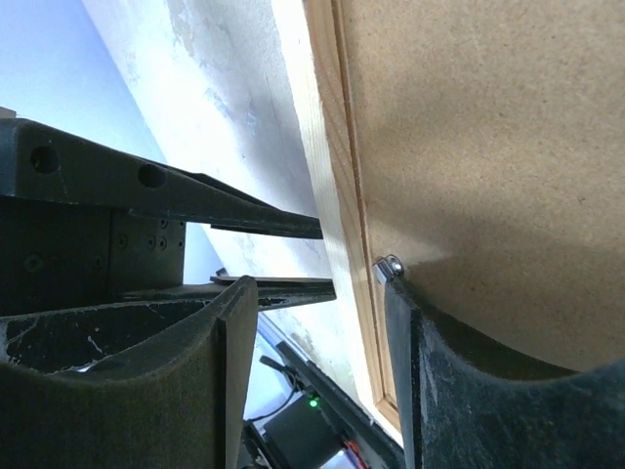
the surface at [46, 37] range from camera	17.8 inches
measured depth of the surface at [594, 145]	2.7 inches
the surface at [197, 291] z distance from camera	6.5 inches
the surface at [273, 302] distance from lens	6.8 inches
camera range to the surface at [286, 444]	14.8 inches
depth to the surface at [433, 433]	3.2 inches
